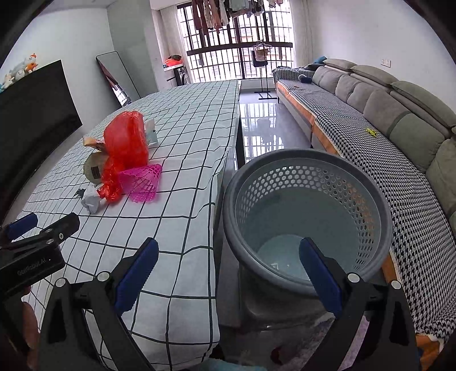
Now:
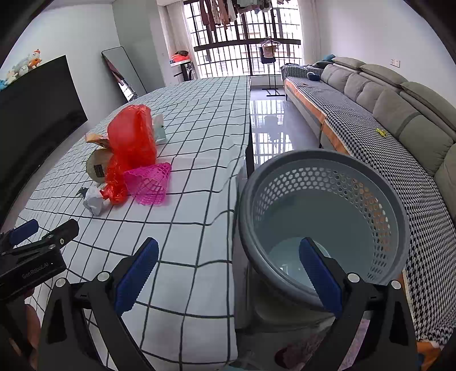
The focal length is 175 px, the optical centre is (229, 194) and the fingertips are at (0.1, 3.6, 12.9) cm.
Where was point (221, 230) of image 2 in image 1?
[203, 220]
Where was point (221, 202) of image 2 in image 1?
[205, 197]
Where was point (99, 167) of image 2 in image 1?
[96, 168]
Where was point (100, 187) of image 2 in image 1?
[97, 187]
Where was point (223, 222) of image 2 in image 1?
[205, 213]
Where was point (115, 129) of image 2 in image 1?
[110, 133]
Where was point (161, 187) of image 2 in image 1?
[153, 186]
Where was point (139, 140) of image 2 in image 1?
[133, 143]
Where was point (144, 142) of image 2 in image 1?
[137, 146]
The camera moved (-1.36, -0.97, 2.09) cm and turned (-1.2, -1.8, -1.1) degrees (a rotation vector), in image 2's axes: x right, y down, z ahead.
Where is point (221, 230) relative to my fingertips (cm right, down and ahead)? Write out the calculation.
Same point in image 1: (203, 220)
Lens distortion: small
Corrected for the turn = (203, 220) rotated by (1.2, 1.8, 1.1) degrees = (208, 216)
Shift in y = 216 - 230 = -14 px
Pixels from centre = 216 - 194 = 22 px
Depth = (focal length * move down - pixels from centre * move ahead) / shift = (175 * (-0.97) - 22 * 2.09) / (-14) = (-169.75 - 45.98) / (-14) = -215.73 / (-14) = 15.4 cm
Right of the camera = (x - centre x) * depth / focal length = (221 - 229) * 15.4 / 175 = -0.7 cm
Down from the camera = (y - centre y) * depth / focal length = (230 - 194) * 15.4 / 175 = 3.2 cm
Offset = (right, down, depth) - fingertips = (-0.7, 3.2, 15.4) - (0.1, 3.6, 12.9) = (-0.8, -0.4, 2.5) cm
Between the fingers? no
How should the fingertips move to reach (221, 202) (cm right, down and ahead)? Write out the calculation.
Same point in image 1: (205, 197)
Lens distortion: too large to triangulate
Estimated depth ≈ 18.1 cm
Right of the camera = (x - centre x) * depth / focal length = (221 - 229) * 18.1 / 175 = -0.8 cm
Down from the camera = (y - centre y) * depth / focal length = (202 - 194) * 18.1 / 175 = 0.8 cm
Offset = (right, down, depth) - fingertips = (-0.8, 0.8, 18.1) - (0.1, 3.6, 12.9) = (-0.9, -2.8, 5.2) cm
Between the fingers? no
